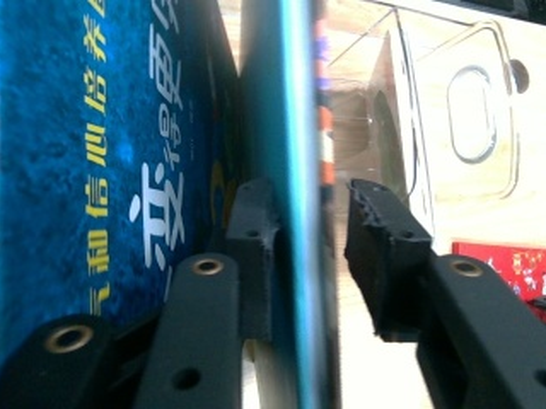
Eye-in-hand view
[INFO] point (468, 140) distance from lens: 0.311 m
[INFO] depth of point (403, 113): 0.269 m
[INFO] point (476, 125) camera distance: 0.307 m
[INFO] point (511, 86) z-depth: 0.278 m
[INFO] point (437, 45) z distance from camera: 0.329 m
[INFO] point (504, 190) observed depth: 0.477 m
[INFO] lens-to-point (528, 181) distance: 0.498 m
